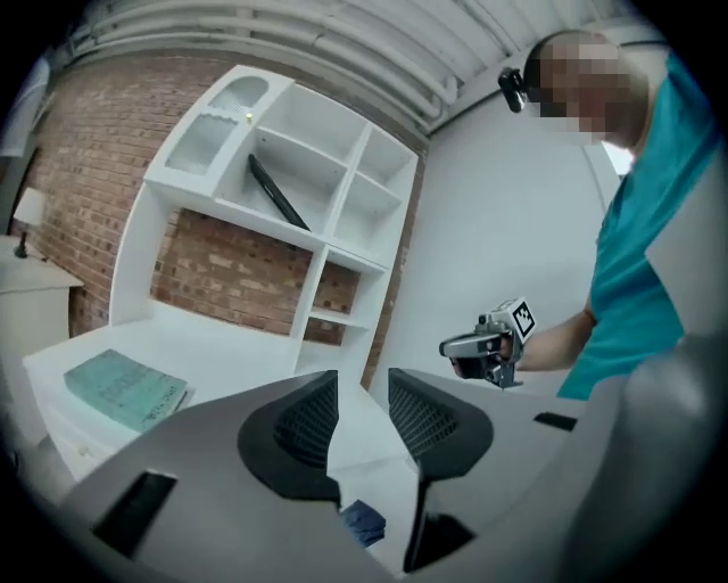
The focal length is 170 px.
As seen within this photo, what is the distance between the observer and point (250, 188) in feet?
2.01

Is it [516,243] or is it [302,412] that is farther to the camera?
[516,243]

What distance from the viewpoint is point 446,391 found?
0.07 m

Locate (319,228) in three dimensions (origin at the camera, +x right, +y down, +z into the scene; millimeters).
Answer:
(-212, -291, 778)

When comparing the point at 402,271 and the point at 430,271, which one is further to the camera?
the point at 402,271

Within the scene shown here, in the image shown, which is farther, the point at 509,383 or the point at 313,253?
the point at 313,253

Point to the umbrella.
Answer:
[364, 522]

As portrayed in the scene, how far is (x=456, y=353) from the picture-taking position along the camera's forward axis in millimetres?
245

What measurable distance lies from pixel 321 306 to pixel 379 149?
2.876ft

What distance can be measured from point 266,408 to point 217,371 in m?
0.57

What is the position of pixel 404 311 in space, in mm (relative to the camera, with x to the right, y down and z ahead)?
(246, 132, 1020)

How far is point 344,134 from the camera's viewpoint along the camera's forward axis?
0.69 m

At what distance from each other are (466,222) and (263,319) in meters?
1.15

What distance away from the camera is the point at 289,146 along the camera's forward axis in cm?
50.0

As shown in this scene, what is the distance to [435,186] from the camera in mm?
1065

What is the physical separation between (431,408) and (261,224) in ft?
2.23

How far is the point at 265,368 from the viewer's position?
551 mm

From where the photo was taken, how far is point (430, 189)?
42.96 inches
